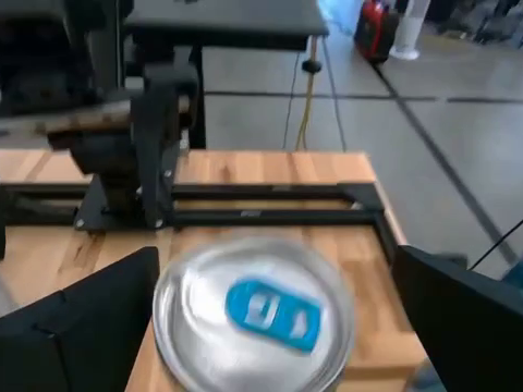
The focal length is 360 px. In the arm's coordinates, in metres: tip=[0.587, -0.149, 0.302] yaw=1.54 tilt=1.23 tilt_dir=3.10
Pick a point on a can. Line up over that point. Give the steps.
Can: at (253, 303)
Going straight down, the gripper lands at: (281, 258)
Gap right in the image ≈ -0.009 m
Gap up in the image ≈ -0.019 m
Image right, in the arm's axes = (cos(yaw), sin(yaw)) = (cos(1.54), sin(1.54)) = (0.031, 1.000)
Image up, in the arm's axes = (-sin(yaw), cos(yaw)) = (-1.000, 0.031)
Move = gap right · image right + gap up · image up = -0.009 · (0.031, 1.000) + (-0.019) · (-1.000, 0.031) = (0.019, -0.010) m
Target = tip + move = (0.587, -0.149) + (0.019, -0.010) = (0.606, -0.159) m
Distance to move = √(0.019² + (-0.010)²) = 0.021 m
Lined up before the move (within 0.02 m)? 0.021 ≥ 0.02, so no
